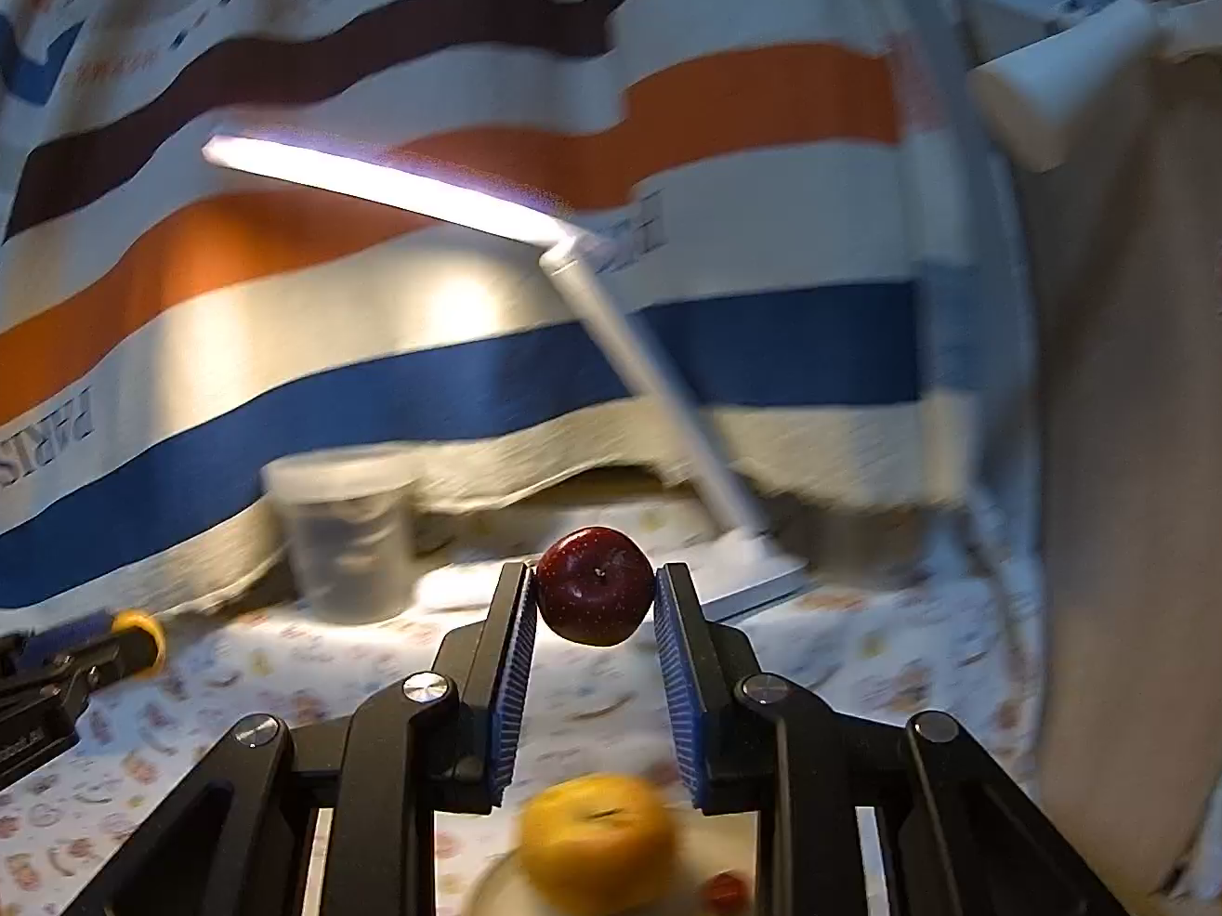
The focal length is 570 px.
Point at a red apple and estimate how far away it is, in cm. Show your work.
Pixel: (597, 587)
Endpoints: (594, 527), (594, 647)
Span in pixels = 647 − 527 = 120 px
Actual span ≈ 2.6 cm
Depth = focal length × actual span / span in pixels = 570 × 2.6 / 120 = 12.3 cm
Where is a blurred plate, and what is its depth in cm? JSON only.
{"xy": [494, 903], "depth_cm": 22.7}
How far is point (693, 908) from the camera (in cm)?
22.7
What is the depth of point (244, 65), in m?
0.292
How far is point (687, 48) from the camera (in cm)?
27.5
